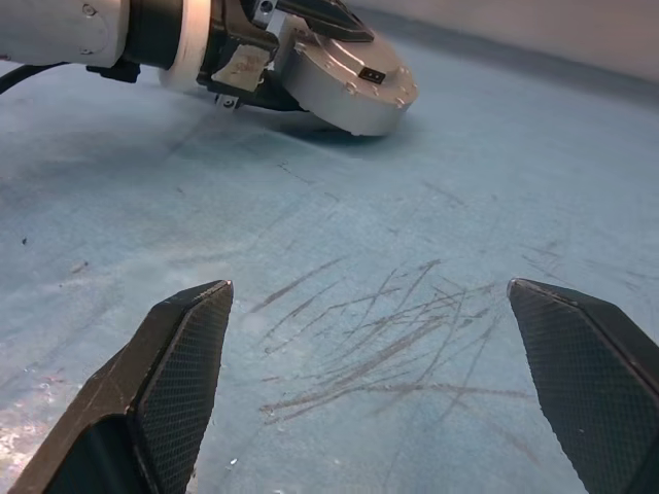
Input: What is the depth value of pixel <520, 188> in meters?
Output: 0.245 m
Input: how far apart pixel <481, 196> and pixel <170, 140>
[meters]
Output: 0.186 m
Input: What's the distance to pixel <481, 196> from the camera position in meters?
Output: 0.233 m
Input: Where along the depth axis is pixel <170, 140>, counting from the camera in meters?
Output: 0.244 m
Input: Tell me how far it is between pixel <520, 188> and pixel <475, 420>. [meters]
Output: 0.164 m
